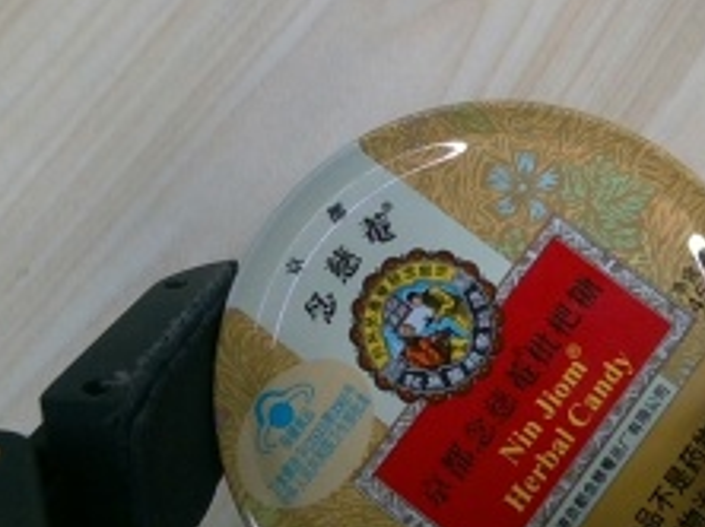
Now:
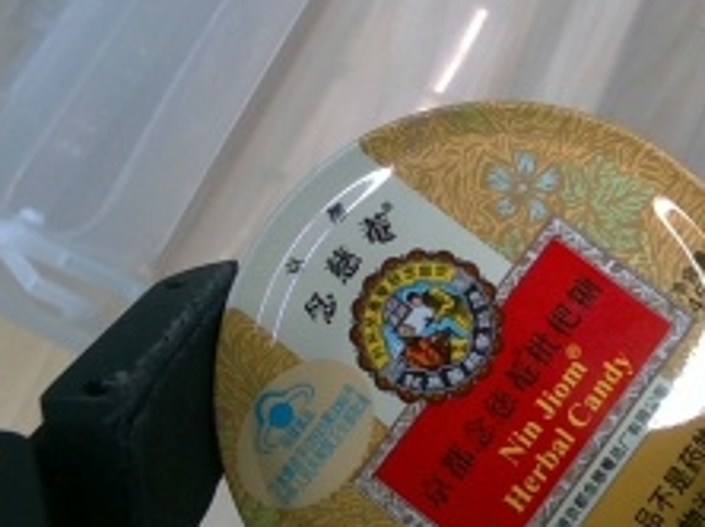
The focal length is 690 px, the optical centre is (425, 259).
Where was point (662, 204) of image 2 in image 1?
moved
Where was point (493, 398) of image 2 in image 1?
moved
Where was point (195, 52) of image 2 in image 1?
out of view
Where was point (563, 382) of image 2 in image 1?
moved
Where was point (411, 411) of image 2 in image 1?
moved
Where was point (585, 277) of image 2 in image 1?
moved
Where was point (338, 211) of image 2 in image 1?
moved
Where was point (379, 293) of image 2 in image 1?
moved
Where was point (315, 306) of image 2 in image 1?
moved
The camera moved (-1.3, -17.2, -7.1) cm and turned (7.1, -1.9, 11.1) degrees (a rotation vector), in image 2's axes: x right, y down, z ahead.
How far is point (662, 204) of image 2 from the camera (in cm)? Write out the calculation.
In image 1: it moved, so can't triangulate
Depth ~ 8.1 cm
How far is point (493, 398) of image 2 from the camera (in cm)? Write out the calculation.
In image 1: it moved, so can't triangulate
Depth ~ 8.0 cm
